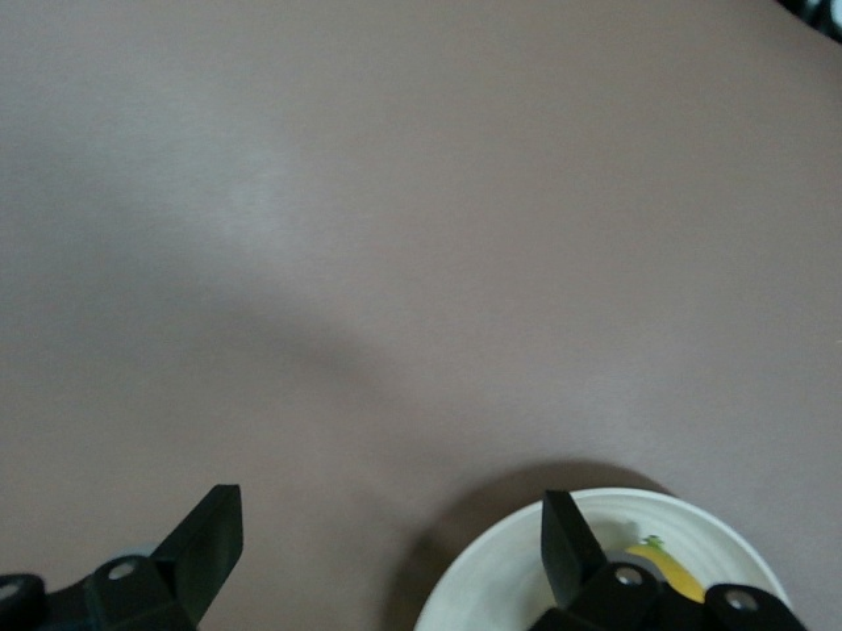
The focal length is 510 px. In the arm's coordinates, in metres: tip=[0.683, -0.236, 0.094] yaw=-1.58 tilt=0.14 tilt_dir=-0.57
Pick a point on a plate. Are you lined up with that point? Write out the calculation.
Plate: at (515, 584)
Going straight down, the gripper lands at: (391, 448)
Gap right in the image ≈ 0.061 m
Gap up in the image ≈ -0.068 m
Image right, in the arm's axes = (cos(yaw), sin(yaw)) = (cos(-1.58), sin(-1.58)) = (-0.009, -1.000)
Image up, in the arm's axes = (-sin(yaw), cos(yaw)) = (1.000, -0.009)
Move = gap right · image right + gap up · image up = 0.061 · (-0.009, -1.000) + (-0.068) · (1.000, -0.009) = (-0.069, -0.060) m
New position = tip + move = (0.683, -0.236) + (-0.069, -0.060) = (0.614, -0.296) m
Length of the move = √((-0.069)² + (-0.060)²) = 0.091 m
Lined up (within 0.02 m)? 0.091 ≥ 0.02, so no
